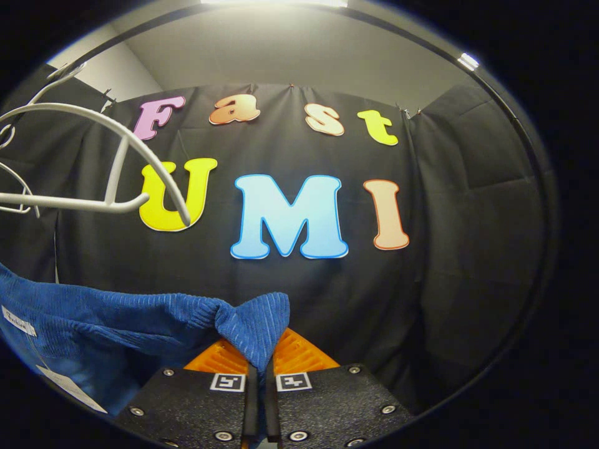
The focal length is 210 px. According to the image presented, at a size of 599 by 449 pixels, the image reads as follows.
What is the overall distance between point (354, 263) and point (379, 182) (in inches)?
14.13

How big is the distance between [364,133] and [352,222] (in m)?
0.49

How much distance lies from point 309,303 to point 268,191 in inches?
16.28

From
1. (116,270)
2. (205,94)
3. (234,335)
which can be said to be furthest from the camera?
(205,94)

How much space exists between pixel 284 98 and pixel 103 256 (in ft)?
3.55

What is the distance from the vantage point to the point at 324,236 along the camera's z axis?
2.009 feet

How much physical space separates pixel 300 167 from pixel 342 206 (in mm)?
207

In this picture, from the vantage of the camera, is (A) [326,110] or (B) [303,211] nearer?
(B) [303,211]

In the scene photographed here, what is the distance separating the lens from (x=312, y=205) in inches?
24.88

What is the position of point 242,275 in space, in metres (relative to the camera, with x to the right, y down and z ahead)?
(-0.162, 0.169, 0.546)

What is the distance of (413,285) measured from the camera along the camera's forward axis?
2.212 feet

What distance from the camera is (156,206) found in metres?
0.56

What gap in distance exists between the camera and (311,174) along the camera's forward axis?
667mm

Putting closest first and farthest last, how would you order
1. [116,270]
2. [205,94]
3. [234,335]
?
[234,335]
[116,270]
[205,94]

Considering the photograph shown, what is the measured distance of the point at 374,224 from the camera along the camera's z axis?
662 millimetres

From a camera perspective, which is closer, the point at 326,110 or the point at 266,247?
the point at 266,247

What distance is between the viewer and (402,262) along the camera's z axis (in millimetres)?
672

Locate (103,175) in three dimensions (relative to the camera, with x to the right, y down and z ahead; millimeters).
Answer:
(-811, -255, 511)

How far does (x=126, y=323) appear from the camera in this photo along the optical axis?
0.10 m

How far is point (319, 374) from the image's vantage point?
6.4cm

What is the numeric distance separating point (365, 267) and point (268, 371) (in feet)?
1.97

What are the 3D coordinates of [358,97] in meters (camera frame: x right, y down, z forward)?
(0.374, -0.793, 0.871)

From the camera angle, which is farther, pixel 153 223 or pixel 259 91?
pixel 259 91
